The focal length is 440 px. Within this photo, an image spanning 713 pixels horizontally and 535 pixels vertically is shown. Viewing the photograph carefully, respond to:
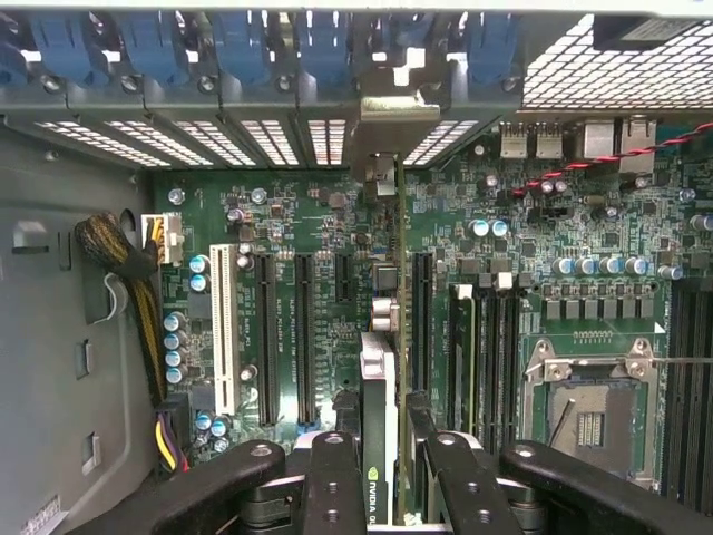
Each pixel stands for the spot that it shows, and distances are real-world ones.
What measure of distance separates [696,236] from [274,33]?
247mm

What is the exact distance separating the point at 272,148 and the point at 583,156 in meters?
0.14

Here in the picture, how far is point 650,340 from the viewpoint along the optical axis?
24.1 cm

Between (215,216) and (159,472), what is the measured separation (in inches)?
5.04

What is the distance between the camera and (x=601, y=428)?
0.24 m

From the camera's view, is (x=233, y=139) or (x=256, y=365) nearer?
(x=233, y=139)

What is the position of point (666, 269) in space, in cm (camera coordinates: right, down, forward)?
(16.8, -0.2, 23.4)

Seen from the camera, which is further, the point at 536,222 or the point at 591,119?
the point at 536,222

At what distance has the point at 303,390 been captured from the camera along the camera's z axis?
23.3cm

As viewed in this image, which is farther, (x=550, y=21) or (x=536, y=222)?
(x=536, y=222)

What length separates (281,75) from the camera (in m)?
0.12

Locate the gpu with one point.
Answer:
[379, 368]

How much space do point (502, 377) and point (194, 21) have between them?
0.700ft

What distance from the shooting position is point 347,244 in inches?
9.04

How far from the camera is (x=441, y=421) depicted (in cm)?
23.6

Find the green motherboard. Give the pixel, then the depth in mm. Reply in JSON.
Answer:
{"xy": [323, 224], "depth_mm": 228}

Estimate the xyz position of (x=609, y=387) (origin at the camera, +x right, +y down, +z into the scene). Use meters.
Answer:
(0.141, 0.063, 0.240)

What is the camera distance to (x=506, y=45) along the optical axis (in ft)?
0.34

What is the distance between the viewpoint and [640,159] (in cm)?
20.3
